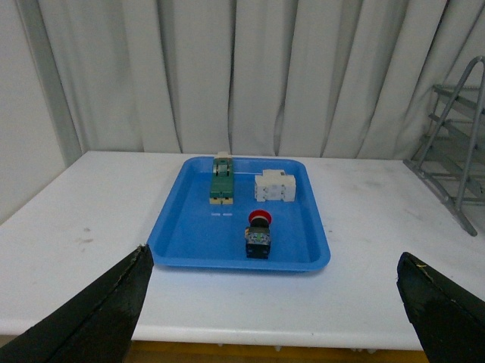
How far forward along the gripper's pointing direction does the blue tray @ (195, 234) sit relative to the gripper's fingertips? 0.319 m
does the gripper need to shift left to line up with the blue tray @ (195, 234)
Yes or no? yes
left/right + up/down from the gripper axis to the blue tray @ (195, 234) left: 0.085 m and down: 0.252 m
